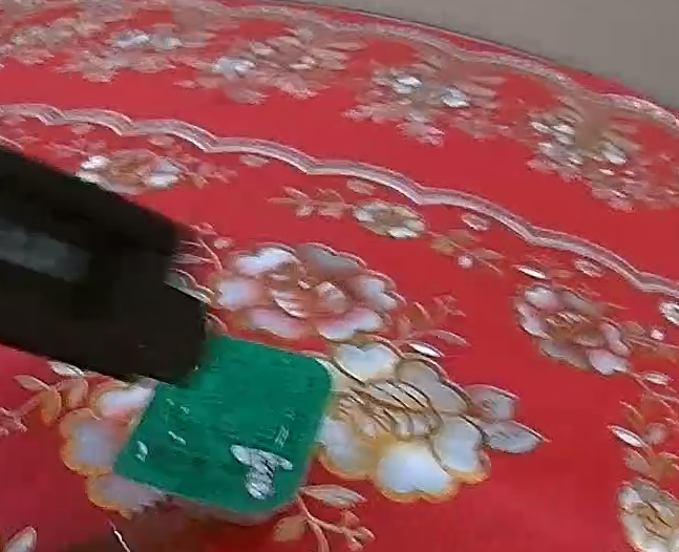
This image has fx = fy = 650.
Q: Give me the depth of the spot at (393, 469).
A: I'd estimate 6.6 in.
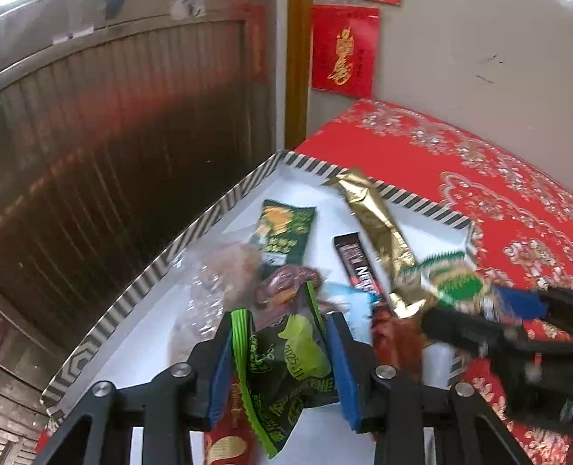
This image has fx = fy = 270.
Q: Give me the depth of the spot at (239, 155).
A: I'd estimate 24.7 in.
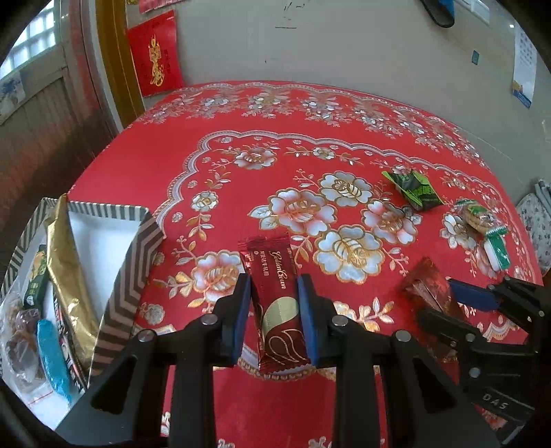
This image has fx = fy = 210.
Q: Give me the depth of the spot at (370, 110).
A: I'd estimate 14.2 in.
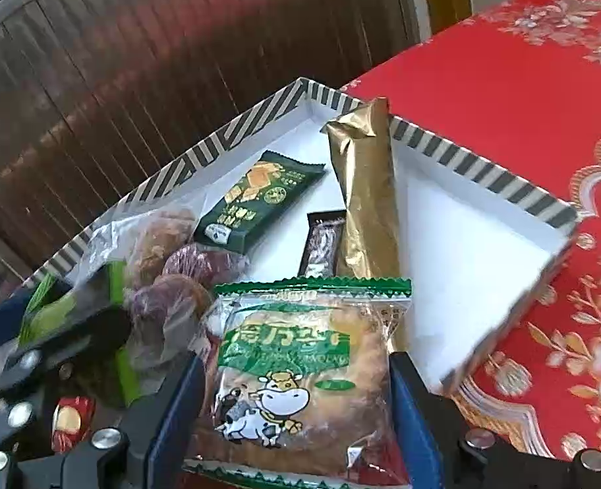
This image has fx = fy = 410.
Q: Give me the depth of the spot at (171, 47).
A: I'd estimate 17.0 in.
